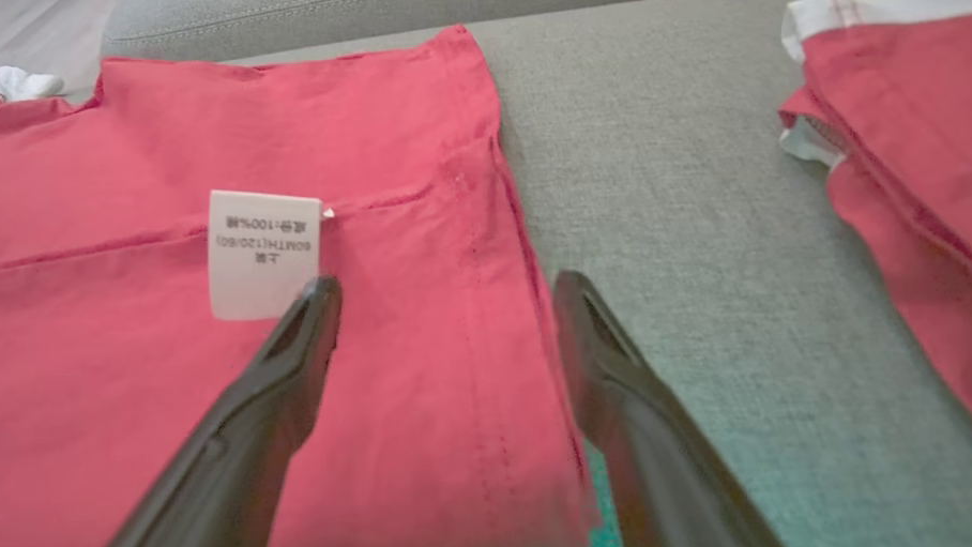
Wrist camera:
<question>Measure how far the red cloth at (969, 102) and the label at (264, 225) are from each other. [millimetres] Leave out the unit.</question>
<answer>172</answer>
<question>How broad is the label at (264, 225)? [millimetres] Leave out the unit.</question>
<answer>25</answer>
<question>If I'm looking through this camera, how far away is the red cloth at (969, 102)? [millimetres] Leave out the unit.</question>
<answer>122</answer>
